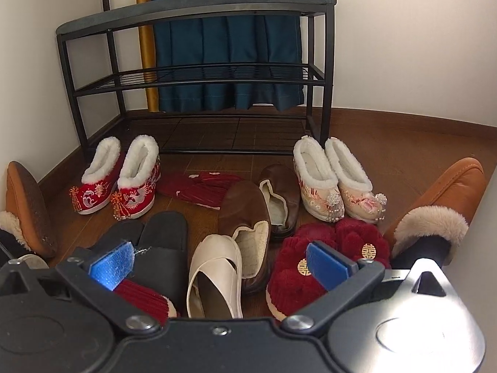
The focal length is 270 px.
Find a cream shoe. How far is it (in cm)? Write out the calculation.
Position in the image: (216, 276)
Opposite edges: (188, 277), (241, 276)
Size in pixels = √((241 − 188)² + (277 − 276)²) = 53 px
Actual size ≈ 7.9 cm
Depth = focal length × actual size ÷ size in pixels = 270 × 7.9 ÷ 53 = 40.2 cm
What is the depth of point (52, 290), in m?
0.07
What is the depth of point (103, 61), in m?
0.93
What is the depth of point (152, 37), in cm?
93.4
